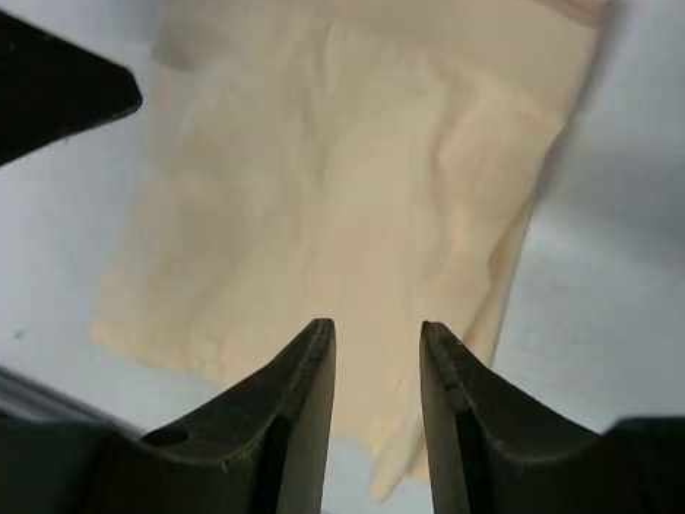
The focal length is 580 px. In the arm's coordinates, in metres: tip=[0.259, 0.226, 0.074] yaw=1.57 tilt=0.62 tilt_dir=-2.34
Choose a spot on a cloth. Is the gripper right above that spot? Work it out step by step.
Cloth: pixel (373, 62)
Where the gripper would land: (460, 228)
Error right in the image ≈ -0.034 m
Error up in the image ≈ 0.055 m
Image right, in the arm's axes = (cos(yaw), sin(yaw)) = (cos(1.57), sin(1.57)) = (0.001, 1.000)
Image up, in the arm's axes = (-sin(yaw), cos(yaw)) = (-1.000, 0.001)
Move = error right * image right + error up * image up = -0.034 * (0.001, 1.000) + 0.055 * (-1.000, 0.001) = (-0.055, -0.034) m
Goal = tip + move = (0.259, 0.226) + (-0.055, -0.034) = (0.204, 0.192) m
Length of the move = sqrt((-0.055)^2 + (-0.034)^2) = 0.065 m
Lined up (within 0.02 m)? 0.065 >= 0.02, so no
